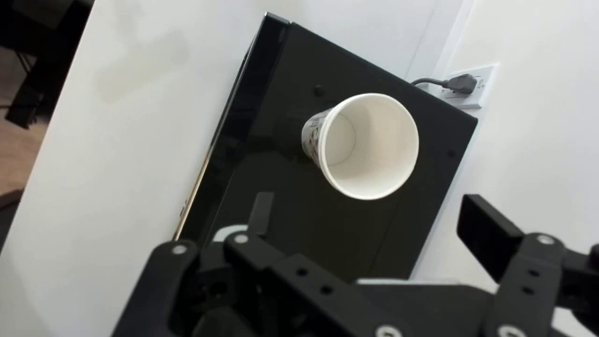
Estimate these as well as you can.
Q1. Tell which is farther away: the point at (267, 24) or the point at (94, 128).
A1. The point at (94, 128).

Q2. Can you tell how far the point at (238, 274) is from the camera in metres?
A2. About 0.112 m.

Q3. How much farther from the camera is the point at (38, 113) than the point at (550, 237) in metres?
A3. About 1.042 m.

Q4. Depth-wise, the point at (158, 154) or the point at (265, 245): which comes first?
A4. The point at (265, 245).

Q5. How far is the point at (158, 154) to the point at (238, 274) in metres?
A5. About 0.581 m.

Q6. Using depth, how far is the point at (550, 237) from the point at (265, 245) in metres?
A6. About 0.096 m.

